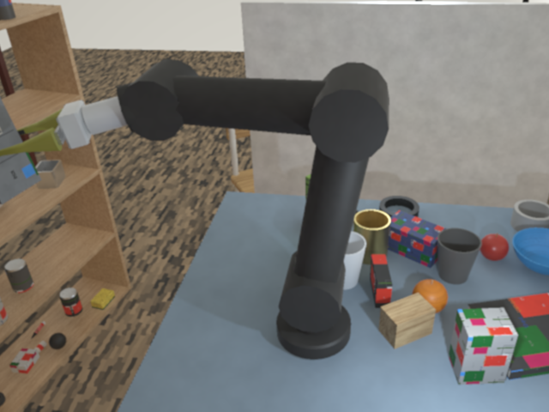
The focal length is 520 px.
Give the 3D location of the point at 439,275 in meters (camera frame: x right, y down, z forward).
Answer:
(0.361, 0.151, 1.130)

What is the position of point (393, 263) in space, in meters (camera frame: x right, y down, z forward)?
(0.270, 0.132, 1.179)

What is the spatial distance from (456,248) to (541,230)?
0.222 meters

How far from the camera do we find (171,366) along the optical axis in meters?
0.963

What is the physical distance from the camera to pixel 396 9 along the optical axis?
147.9 cm

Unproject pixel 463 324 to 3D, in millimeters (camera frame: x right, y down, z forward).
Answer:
(313, 197, 855)

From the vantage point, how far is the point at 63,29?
6.027 ft

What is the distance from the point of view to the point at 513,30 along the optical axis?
4.757 feet

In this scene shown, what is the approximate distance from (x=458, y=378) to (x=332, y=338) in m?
0.227

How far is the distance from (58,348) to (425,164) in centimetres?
159.0

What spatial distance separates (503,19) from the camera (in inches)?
56.67

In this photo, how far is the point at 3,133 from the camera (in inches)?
35.86

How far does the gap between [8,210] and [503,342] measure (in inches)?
66.71

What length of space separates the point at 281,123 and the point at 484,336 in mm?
470

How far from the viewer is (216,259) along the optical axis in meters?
1.223

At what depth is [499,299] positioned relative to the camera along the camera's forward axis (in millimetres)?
1034

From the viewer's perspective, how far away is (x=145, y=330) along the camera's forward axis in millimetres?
2244

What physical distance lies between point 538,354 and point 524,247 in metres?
0.332
